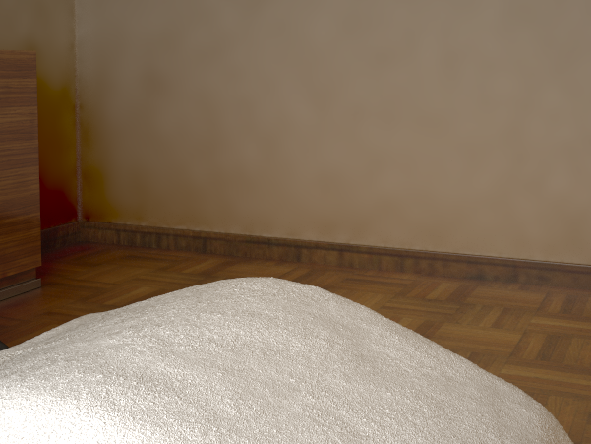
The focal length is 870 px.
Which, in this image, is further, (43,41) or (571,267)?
(43,41)

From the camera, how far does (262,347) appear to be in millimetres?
1134

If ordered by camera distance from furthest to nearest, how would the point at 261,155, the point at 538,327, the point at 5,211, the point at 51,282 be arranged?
the point at 261,155
the point at 51,282
the point at 5,211
the point at 538,327

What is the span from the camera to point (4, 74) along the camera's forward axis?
3.09 m

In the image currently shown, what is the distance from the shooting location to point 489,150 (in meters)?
3.39

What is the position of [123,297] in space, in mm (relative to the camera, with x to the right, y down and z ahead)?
(-627, 273, 3243)

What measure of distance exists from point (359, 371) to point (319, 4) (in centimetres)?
266

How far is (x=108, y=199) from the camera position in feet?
13.7

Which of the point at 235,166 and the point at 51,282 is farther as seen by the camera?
the point at 235,166

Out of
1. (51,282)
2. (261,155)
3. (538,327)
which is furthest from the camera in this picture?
(261,155)

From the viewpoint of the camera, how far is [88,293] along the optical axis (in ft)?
10.8

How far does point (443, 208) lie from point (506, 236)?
0.90ft

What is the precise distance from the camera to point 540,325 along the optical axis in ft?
9.45

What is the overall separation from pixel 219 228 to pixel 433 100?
3.76 ft

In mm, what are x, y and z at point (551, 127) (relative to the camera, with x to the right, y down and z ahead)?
(981, -361, 3276)

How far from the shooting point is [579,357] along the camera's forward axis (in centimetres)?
257

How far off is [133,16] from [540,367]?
8.08 ft

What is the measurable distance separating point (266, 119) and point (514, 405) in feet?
8.74

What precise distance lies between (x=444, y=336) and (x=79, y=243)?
208 cm

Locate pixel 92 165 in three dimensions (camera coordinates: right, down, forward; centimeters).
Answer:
(-96, -27, 418)

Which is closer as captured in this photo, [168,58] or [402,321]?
[402,321]

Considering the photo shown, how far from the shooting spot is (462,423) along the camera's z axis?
3.68 ft

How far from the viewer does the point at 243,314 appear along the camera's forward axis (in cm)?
122
